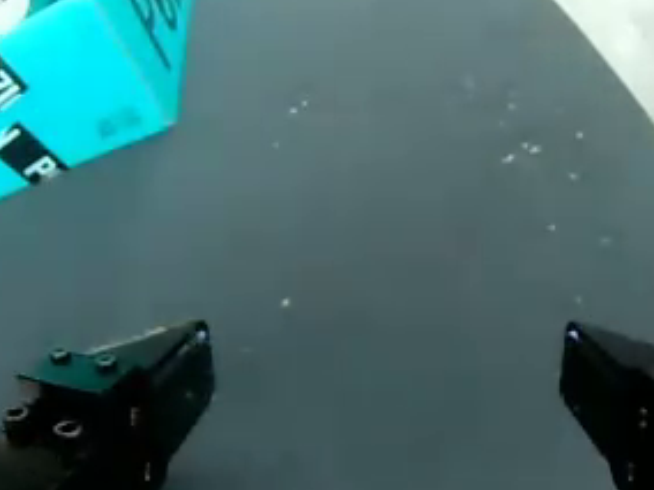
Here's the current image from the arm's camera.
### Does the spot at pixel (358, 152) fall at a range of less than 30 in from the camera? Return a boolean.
True

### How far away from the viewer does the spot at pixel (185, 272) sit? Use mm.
The camera is 342 mm from the spot at pixel (185, 272).

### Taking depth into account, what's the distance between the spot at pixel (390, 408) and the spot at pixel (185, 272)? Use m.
Close to 0.172 m.

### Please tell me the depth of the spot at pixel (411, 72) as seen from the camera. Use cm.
Estimated at 38.3 cm.

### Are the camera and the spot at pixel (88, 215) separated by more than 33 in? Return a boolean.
False

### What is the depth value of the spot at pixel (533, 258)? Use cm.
Maybe 28.0 cm.

